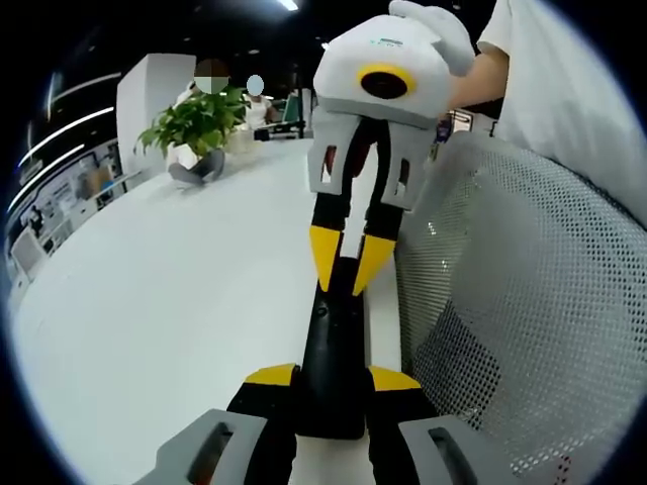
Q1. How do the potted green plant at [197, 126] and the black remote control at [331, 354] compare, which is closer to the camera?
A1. the black remote control

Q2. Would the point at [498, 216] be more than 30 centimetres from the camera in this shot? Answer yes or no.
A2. no

